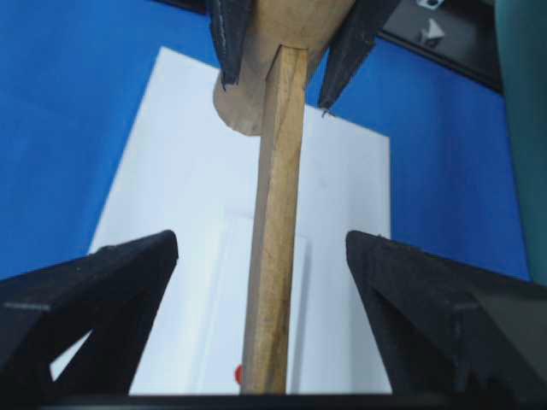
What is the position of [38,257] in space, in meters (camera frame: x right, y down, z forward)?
(-0.143, 0.027, 0.343)

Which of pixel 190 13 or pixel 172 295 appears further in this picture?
pixel 190 13

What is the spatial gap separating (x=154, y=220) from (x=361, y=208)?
177 millimetres

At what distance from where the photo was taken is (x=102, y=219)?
1.229ft

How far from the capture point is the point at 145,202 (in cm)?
39.3

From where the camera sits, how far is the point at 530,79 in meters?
0.525

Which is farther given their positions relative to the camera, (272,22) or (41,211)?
(41,211)

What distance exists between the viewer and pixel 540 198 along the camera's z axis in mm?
490

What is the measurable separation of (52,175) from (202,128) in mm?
125

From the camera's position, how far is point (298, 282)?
402mm

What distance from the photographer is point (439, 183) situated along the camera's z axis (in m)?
0.521

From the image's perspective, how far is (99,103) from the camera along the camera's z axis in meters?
0.422

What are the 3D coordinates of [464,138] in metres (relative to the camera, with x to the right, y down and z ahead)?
(0.199, -0.076, 0.568)

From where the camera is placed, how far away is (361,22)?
0.166 m

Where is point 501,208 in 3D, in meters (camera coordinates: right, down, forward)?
(0.222, -0.004, 0.532)

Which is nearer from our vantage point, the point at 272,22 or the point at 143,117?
the point at 272,22

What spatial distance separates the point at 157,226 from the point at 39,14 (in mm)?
210

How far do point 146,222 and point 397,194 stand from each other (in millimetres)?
228

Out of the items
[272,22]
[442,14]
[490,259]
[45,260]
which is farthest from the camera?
[442,14]

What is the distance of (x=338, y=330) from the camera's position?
0.398 metres

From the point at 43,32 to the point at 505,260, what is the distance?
0.436m

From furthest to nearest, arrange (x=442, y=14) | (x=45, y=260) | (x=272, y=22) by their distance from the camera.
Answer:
(x=442, y=14) → (x=45, y=260) → (x=272, y=22)

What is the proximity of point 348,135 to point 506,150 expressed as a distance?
191mm
